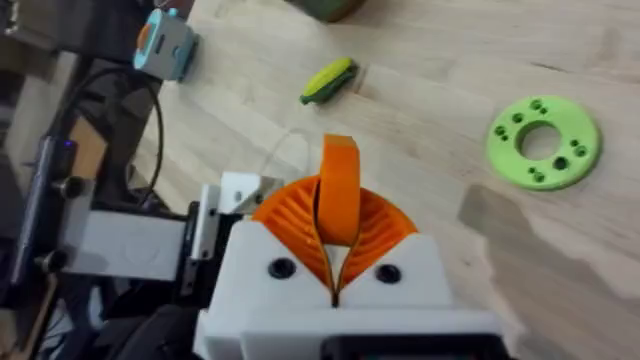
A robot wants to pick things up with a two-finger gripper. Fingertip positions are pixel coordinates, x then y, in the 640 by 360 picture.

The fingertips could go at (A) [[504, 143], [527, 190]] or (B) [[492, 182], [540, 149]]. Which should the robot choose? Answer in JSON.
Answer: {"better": "B", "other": "too_narrow"}

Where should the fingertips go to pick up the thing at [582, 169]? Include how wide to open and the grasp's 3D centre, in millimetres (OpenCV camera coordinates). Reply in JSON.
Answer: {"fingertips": [[545, 142], [601, 111]], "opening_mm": 49, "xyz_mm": [224, -42, 329]}

